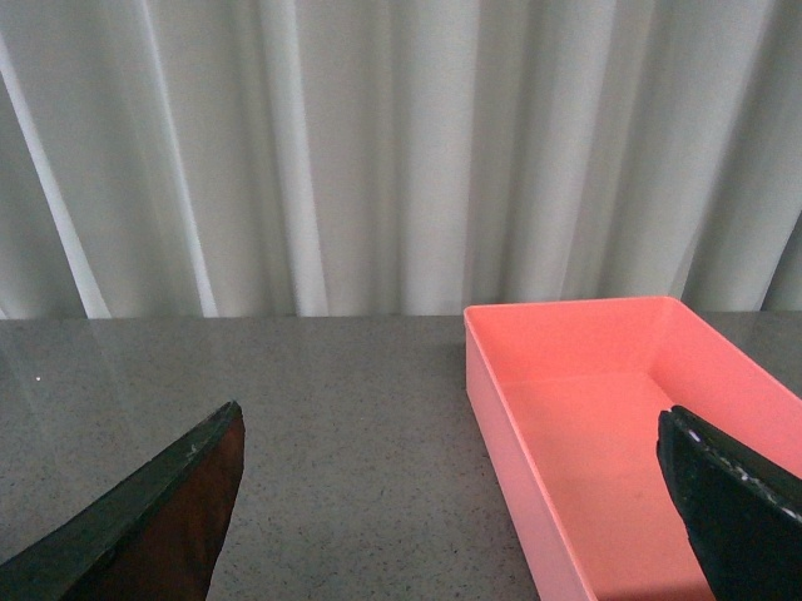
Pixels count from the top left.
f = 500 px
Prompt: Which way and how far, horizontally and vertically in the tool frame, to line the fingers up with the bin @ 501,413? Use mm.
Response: 74 mm to the right / 211 mm down

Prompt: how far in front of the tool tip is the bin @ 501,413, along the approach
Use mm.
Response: 235 mm

